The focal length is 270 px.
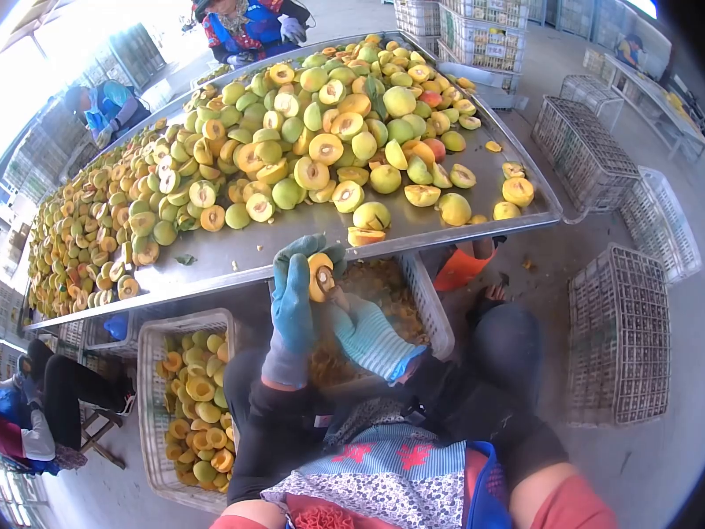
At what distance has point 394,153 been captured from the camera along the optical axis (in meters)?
0.45

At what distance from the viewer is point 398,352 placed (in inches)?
11.76

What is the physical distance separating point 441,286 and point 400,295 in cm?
12.9

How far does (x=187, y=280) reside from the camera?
0.50 metres

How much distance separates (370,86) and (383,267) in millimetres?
526

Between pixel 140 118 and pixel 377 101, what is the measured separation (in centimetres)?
171.4

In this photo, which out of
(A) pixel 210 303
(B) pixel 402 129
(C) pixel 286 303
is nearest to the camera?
(C) pixel 286 303

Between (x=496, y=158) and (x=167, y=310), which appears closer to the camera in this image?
(x=496, y=158)

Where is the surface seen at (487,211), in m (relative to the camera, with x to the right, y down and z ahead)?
(0.283, -0.112, 0.512)

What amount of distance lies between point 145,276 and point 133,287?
54 mm

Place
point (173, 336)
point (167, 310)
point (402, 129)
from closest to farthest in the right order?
point (402, 129), point (173, 336), point (167, 310)

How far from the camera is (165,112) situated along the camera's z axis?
0.99 metres

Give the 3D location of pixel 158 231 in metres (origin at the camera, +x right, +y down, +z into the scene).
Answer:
(-0.447, -0.081, 0.507)

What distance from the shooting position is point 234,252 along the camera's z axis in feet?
1.63

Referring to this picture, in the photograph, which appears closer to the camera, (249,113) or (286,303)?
(286,303)

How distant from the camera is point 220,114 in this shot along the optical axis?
51.5cm

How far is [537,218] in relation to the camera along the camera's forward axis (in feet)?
1.25

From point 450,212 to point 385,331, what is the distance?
0.804 ft

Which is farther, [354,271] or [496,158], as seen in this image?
[354,271]

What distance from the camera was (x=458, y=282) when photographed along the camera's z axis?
73.1 centimetres

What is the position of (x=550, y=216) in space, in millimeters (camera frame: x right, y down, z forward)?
(348, -86, 377)

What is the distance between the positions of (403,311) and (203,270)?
481 mm

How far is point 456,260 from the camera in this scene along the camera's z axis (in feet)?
2.04
